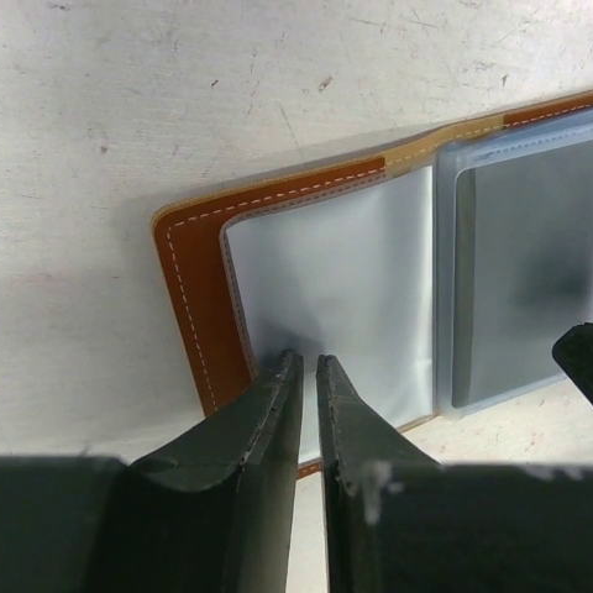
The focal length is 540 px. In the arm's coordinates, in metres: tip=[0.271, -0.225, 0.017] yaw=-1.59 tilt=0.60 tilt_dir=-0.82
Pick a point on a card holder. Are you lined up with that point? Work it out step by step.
Card holder: pixel (414, 258)
Spot straight below the gripper: (293, 346)
Error right in the picture ≈ 0.036 m
Error up in the picture ≈ 0.023 m
Picture right, in the arm's axes = (cos(yaw), sin(yaw)) = (cos(-1.59), sin(-1.59)) = (-0.019, -1.000)
Picture up, in the arm's axes = (-sin(yaw), cos(yaw)) = (1.000, -0.019)
Move = error right × picture right + error up × picture up = 0.036 × (-0.019, -1.000) + 0.023 × (1.000, -0.019) = (0.022, -0.036) m
Goal = tip + move = (0.271, -0.225) + (0.022, -0.036) = (0.293, -0.261) m
Length of the move = √(0.022² + (-0.036)²) = 0.042 m
Lined up (within 0.02 m)? 0.042 ≥ 0.02, so no
